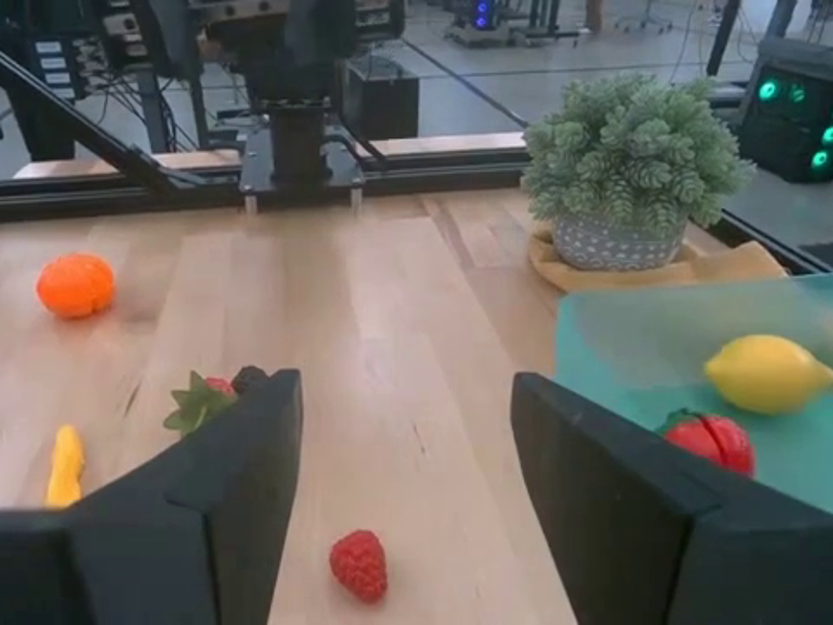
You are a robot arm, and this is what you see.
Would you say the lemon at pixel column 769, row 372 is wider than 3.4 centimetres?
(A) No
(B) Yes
(B)

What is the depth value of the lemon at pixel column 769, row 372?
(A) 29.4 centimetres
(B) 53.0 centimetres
(A)

